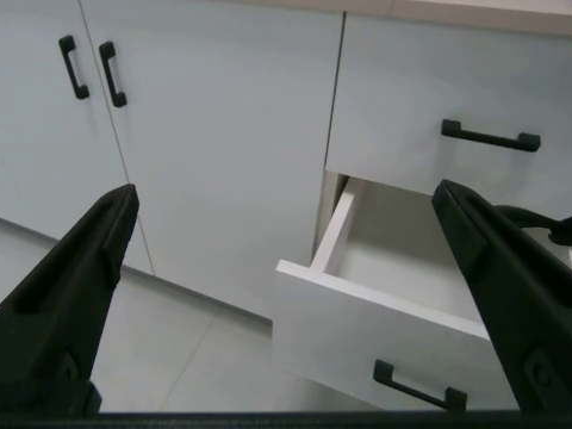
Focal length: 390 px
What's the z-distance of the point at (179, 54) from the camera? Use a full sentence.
From where the picture was taken, the point at (179, 54) is about 0.52 meters away.
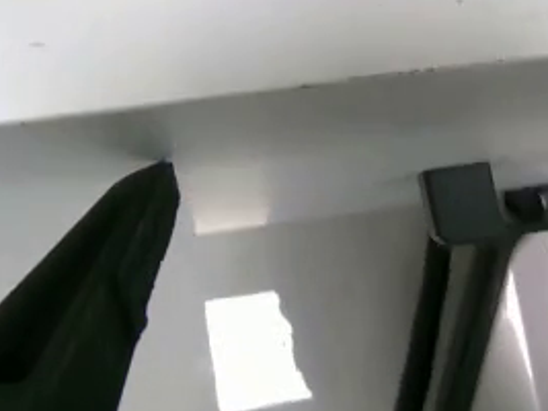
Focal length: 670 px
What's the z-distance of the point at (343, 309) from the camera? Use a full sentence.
From where the picture was taken, the point at (343, 309) is about 0.58 meters away.
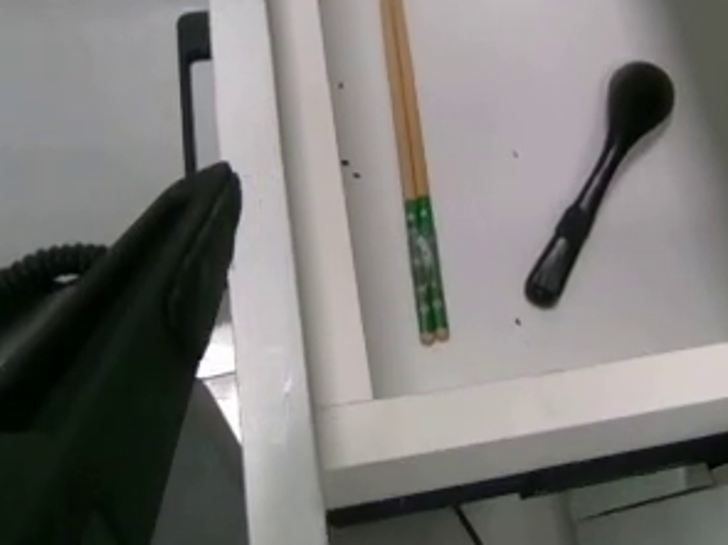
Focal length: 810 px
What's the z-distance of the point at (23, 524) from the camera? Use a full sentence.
From where the picture was taken, the point at (23, 524) is about 0.07 meters away.
